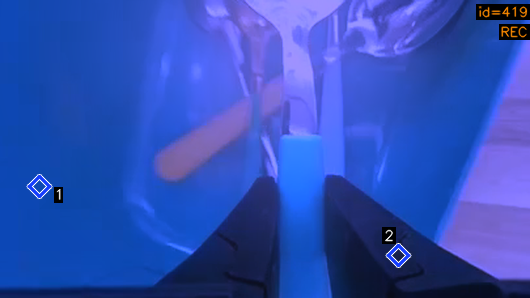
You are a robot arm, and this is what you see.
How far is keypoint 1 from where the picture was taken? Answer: 0.201 meters
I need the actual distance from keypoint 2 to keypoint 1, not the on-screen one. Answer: 0.184 meters
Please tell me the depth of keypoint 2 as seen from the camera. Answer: 0.067 meters
